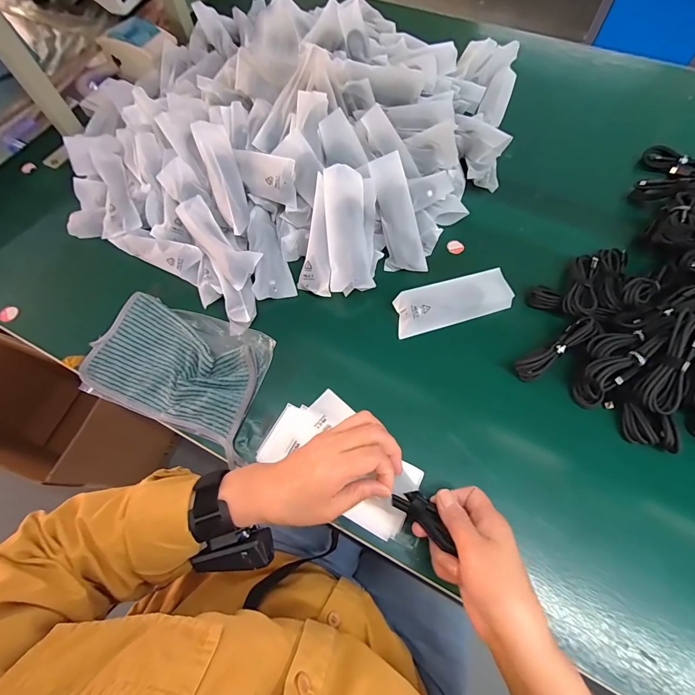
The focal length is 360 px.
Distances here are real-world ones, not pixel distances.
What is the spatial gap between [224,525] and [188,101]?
589 mm

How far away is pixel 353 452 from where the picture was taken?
0.988 ft

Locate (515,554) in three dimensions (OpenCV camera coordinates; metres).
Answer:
(0.132, 0.162, 0.280)

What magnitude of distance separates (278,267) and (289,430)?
22.4 cm

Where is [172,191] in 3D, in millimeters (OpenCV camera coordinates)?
(-249, -222, 507)

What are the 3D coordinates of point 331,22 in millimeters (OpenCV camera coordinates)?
(-26, -520, 572)

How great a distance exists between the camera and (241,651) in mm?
217

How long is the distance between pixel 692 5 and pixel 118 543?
2.38 meters

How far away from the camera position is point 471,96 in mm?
619

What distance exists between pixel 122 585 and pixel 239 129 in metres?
0.57

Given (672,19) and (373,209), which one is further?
(672,19)

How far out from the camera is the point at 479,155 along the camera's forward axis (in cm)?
55.3

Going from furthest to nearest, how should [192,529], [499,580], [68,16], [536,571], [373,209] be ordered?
[68,16] > [373,209] > [536,571] > [192,529] > [499,580]

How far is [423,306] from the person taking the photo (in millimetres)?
460

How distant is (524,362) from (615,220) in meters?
0.31

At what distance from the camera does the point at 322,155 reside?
0.52 m

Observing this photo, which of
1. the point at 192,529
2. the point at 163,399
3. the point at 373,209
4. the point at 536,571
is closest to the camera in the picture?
the point at 192,529

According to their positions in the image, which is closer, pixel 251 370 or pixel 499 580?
pixel 499 580

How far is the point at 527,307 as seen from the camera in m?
0.49

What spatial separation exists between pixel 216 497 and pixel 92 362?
0.28 meters

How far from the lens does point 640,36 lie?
151.4 centimetres

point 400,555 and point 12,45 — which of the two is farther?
point 12,45

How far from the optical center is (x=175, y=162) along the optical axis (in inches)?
19.87
